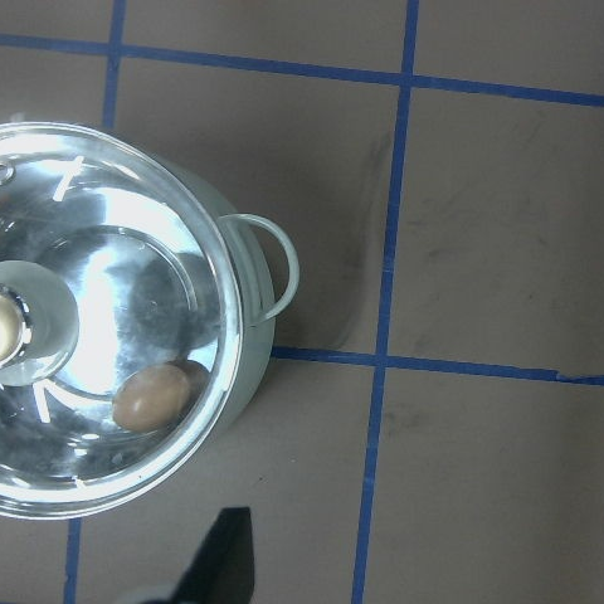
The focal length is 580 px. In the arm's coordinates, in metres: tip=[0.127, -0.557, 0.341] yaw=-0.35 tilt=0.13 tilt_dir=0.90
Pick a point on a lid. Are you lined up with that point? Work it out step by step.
Lid: pixel (72, 201)
Spot straight below the gripper: (382, 380)
Offset right in the image ~ -0.220 m
Offset up in the image ~ 0.140 m
Image right, in the arm's axes = (cos(yaw), sin(yaw)) = (cos(-0.35), sin(-0.35)) = (0.939, -0.343)
Image up, in the arm's axes = (-sin(yaw), cos(yaw)) = (0.343, 0.939)
Move = offset right * image right + offset up * image up = -0.220 * (0.939, -0.343) + 0.140 * (0.343, 0.939) = (-0.159, 0.207) m
Target = tip + move = (0.127, -0.557) + (-0.159, 0.207) = (-0.032, -0.350) m
Length of the move = sqrt((-0.159)**2 + 0.207**2) = 0.261 m
Lined up (within 0.02 m)? 0.261 >= 0.02, so no
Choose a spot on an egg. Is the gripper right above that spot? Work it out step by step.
Egg: pixel (154, 397)
Spot straight below the gripper: (382, 380)
Offset right in the image ~ -0.161 m
Offset up in the image ~ 0.002 m
Image right, in the arm's axes = (cos(yaw), sin(yaw)) = (cos(-0.35), sin(-0.35)) = (0.939, -0.343)
Image up, in the arm's axes = (-sin(yaw), cos(yaw)) = (0.343, 0.939)
Move = offset right * image right + offset up * image up = -0.161 * (0.939, -0.343) + 0.002 * (0.343, 0.939) = (-0.150, 0.057) m
Target = tip + move = (0.127, -0.557) + (-0.150, 0.057) = (-0.023, -0.500) m
Length of the move = sqrt((-0.150)**2 + 0.057**2) = 0.160 m
Lined up (within 0.02 m)? 0.160 >= 0.02, so no
